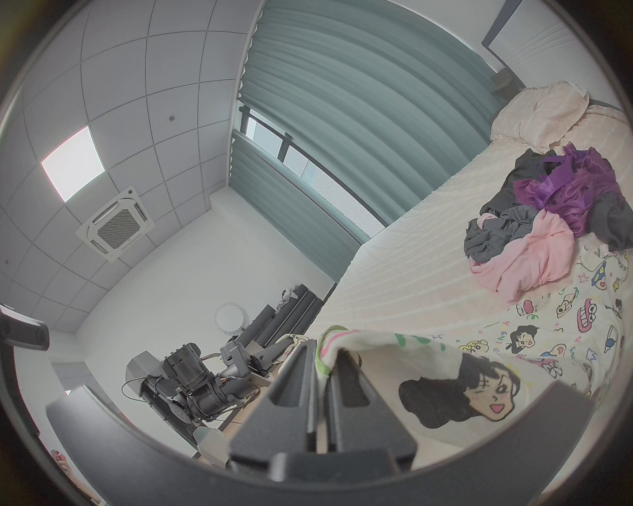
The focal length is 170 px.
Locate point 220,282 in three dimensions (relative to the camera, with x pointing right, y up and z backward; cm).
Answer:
(-162.4, -49.7, -266.0)

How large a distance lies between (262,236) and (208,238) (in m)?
1.06

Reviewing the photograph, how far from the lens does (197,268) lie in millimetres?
2603

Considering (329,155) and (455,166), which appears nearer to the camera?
(455,166)

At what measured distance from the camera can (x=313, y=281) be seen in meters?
3.00

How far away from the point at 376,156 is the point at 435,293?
4.676ft

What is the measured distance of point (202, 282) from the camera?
254.3cm

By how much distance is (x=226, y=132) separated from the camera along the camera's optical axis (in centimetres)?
207.3

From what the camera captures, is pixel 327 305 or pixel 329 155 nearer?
pixel 327 305

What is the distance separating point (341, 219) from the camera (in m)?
2.13

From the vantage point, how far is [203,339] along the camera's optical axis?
2208 millimetres

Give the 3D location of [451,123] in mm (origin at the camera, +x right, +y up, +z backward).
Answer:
(1044, 997, -888)

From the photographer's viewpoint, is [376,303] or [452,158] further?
[452,158]

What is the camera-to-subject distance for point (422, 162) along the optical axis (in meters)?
1.22

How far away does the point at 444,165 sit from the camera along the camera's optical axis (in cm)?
111.8

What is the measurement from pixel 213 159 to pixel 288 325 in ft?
9.47

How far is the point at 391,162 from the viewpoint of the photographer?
1377 millimetres

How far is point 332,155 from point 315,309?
226.9 cm

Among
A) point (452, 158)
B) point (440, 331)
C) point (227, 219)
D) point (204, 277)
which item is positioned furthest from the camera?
point (227, 219)

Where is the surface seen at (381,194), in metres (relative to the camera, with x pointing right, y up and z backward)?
(0.681, 0.604, -1.650)

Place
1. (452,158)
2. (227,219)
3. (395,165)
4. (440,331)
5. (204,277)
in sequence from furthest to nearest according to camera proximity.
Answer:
(227,219)
(204,277)
(395,165)
(452,158)
(440,331)

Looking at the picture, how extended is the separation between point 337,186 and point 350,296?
4.684 feet

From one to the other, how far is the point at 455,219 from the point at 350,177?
4.318 feet
